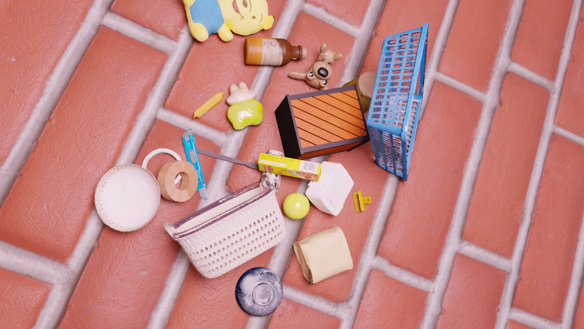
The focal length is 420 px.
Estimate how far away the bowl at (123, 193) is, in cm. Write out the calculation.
Edges: (126, 163), (126, 232)
Actual size ≈ 15.1 cm
Apparent size = 232 - 163 = 69 px
Distance from the camera = focal length · actual size / apparent size = 420 · 15.1 / 69 = 91.9 cm
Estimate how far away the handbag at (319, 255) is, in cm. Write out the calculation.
Edges: (299, 264), (348, 245)
Actual size ≈ 12.6 cm
Apparent size = √((348 - 299)² + (264 - 245)²) = 53 px
Distance from the camera = focal length · actual size / apparent size = 420 · 12.6 / 53 = 99.8 cm
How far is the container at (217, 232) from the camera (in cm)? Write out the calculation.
Edges: (168, 233), (280, 176)
Actual size ≈ 27.7 cm
Apparent size = √((280 - 168)² + (233 - 176)²) = 126 px
Distance from the camera = focal length · actual size / apparent size = 420 · 27.7 / 126 = 92.3 cm
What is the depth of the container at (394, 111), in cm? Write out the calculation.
Edges: (426, 22), (396, 176)
Actual size ≈ 36.7 cm
Apparent size = √((426 - 396)² + (176 - 22)²) = 157 px
Distance from the camera = focal length · actual size / apparent size = 420 · 36.7 / 157 = 98.2 cm
